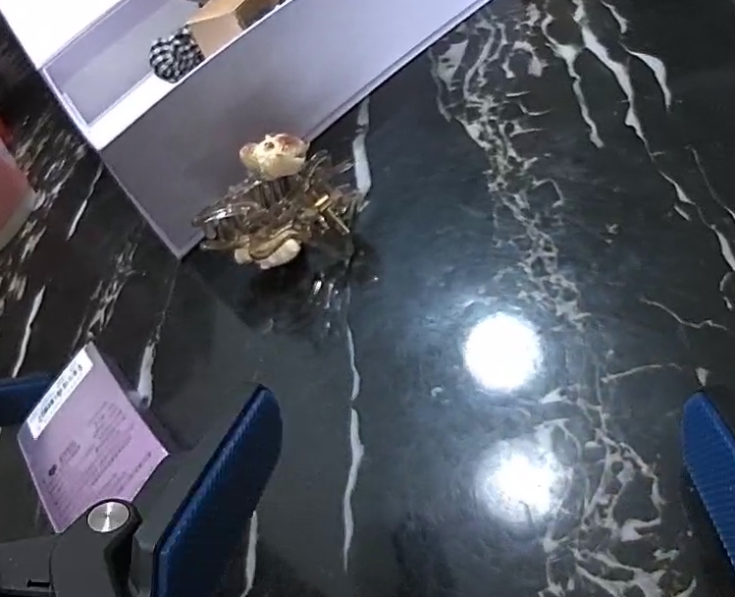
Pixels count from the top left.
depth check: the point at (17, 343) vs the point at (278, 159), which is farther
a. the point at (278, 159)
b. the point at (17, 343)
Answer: b. the point at (17, 343)
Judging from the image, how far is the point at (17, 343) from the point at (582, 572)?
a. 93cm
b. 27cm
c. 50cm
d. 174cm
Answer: b. 27cm
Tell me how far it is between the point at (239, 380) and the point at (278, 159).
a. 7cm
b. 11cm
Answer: a. 7cm
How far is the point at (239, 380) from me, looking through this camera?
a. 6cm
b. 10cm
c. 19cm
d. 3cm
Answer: c. 19cm
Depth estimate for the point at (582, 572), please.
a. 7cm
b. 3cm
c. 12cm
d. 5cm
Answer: c. 12cm
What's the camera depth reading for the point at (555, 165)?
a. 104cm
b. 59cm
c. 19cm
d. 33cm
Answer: c. 19cm
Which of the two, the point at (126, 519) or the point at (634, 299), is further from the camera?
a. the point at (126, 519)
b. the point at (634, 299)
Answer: b. the point at (634, 299)
